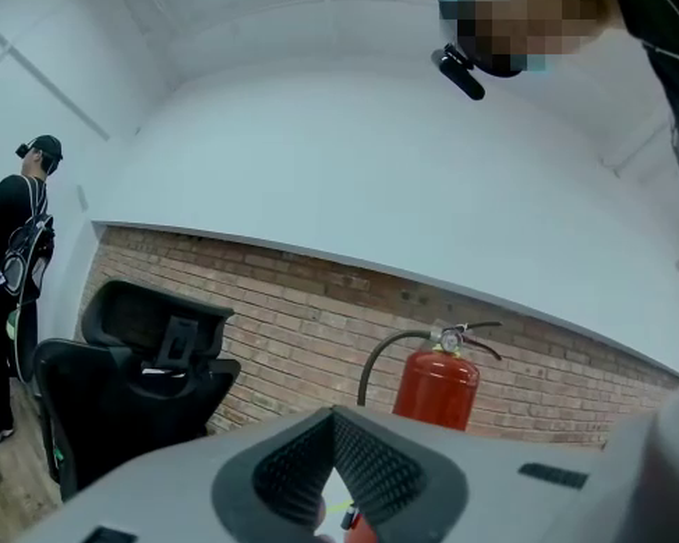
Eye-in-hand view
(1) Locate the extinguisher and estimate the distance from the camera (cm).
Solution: (438, 384), 26.9 centimeters
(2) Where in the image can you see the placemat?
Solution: not in this picture
